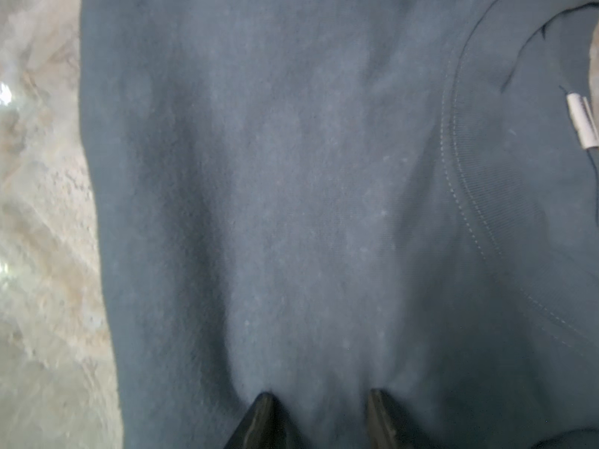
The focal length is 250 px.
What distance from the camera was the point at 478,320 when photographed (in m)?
0.099

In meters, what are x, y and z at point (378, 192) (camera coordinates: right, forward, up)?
(0.033, 0.103, 0.013)

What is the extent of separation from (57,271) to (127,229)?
0.161ft

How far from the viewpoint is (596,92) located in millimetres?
112

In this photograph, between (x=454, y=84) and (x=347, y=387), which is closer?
(x=347, y=387)

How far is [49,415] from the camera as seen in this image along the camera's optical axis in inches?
4.62

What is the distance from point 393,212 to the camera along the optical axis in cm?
10.2

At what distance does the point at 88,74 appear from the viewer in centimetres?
10.9

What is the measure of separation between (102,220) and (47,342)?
61mm

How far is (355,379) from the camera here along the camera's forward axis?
8.9cm

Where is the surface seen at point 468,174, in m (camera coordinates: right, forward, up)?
(0.075, 0.107, 0.021)

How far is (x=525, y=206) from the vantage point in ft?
0.358

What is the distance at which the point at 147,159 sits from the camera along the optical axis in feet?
0.332

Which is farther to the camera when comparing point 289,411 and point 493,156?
point 493,156

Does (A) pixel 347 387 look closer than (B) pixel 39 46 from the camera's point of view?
Yes

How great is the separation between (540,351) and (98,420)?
0.625ft

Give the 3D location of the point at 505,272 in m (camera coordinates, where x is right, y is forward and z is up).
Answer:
(0.091, 0.105, -0.019)

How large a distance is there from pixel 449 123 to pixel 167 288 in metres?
0.132

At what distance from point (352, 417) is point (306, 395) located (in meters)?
0.018

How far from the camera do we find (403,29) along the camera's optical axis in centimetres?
10.9
